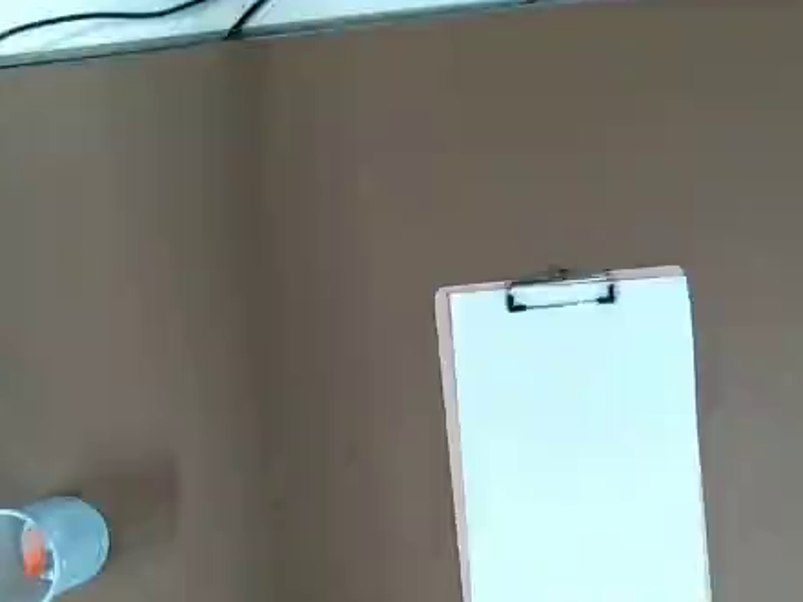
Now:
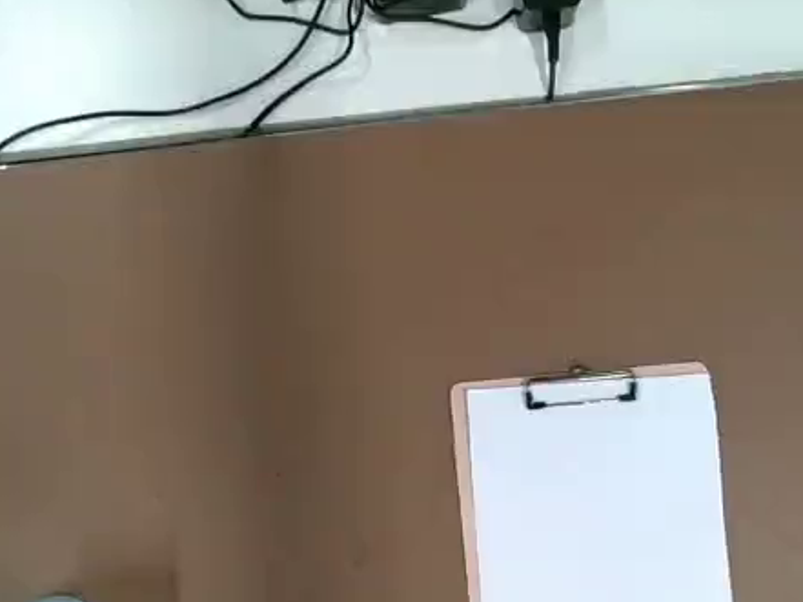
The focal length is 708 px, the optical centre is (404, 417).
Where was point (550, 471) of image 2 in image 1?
[531, 372]
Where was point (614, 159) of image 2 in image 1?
[597, 61]
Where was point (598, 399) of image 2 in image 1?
[577, 301]
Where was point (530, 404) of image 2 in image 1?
[512, 307]
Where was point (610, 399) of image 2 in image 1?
[589, 301]
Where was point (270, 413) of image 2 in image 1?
[259, 318]
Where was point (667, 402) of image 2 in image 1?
[643, 305]
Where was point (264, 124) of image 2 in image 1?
[247, 27]
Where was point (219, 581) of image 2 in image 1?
[214, 479]
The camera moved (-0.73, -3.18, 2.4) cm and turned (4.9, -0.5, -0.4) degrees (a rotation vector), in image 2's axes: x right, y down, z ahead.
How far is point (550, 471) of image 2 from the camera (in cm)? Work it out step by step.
Match in image 1: (531, 372)
Lens distortion: small
Corrected for the turn = (531, 372) rotated by (-4.9, 0.5, 0.4) degrees = (537, 433)
Shift in y = 433 - 471 = -38 px
Pixels from centre = 433 - 417 = 16 px
Depth = (focal length × move down - pixels from centre × move ahead) / shift = (708 × (-3.18) - 16 × 2.4) / (-38) = (-2251.44 - 38.4) / (-38) = -2289.84 / (-38) = 60.3 cm
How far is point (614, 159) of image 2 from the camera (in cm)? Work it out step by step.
Match in image 1: (597, 61)
Lens distortion: small
Corrected for the turn = (597, 61) rotated by (-4.9, 0.5, 0.4) degrees = (598, 134)
Shift in y = 134 - 159 = -25 px
Pixels from centre = 134 - 417 = -283 px
Depth = (focal length × move down - pixels from centre × move ahead) / shift = (708 × (-3.18) - (-283) × 2.4) / (-25) = (-2251.44 - (-679.2)) / (-25) = -1572.24 / (-25) = 62.9 cm
